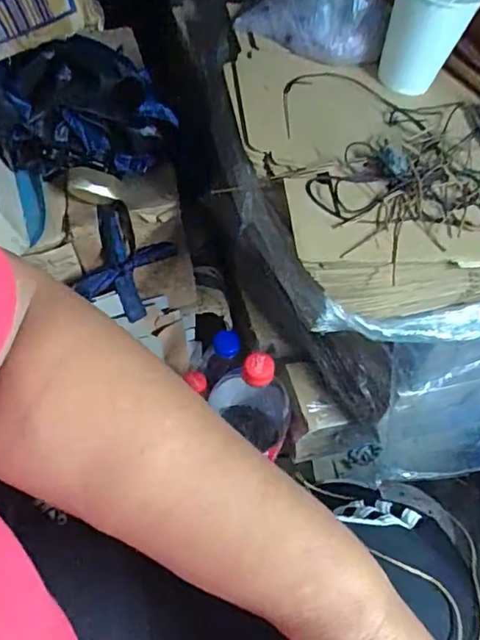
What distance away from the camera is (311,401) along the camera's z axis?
614mm

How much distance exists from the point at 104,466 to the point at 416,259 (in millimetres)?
283

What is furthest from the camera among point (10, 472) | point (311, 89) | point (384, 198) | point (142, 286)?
point (142, 286)

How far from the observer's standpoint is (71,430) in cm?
22.3

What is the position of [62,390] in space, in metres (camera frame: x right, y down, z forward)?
(-0.073, 0.029, 0.228)

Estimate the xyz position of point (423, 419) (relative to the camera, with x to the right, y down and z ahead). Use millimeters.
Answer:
(190, 103, 578)

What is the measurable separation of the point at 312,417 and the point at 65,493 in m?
0.394

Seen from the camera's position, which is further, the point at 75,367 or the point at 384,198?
the point at 384,198

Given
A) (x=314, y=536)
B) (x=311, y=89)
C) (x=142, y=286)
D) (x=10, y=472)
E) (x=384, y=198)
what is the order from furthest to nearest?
(x=142, y=286) → (x=311, y=89) → (x=384, y=198) → (x=10, y=472) → (x=314, y=536)

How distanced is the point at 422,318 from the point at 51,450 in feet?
0.999

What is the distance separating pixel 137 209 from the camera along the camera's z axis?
0.523 metres

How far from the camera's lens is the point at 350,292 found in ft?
1.349

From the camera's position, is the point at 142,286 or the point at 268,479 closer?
the point at 268,479

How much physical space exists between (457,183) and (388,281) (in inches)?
4.37

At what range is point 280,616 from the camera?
22.1cm

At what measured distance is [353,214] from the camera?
1.391 ft

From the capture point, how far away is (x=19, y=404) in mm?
234

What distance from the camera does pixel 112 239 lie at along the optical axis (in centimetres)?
51.7

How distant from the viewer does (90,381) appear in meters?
0.229

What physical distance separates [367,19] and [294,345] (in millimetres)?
335

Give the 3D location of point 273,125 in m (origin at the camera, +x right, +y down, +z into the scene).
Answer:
(0.027, -0.161, 0.465)

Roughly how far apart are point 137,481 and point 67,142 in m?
0.405

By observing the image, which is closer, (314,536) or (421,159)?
(314,536)
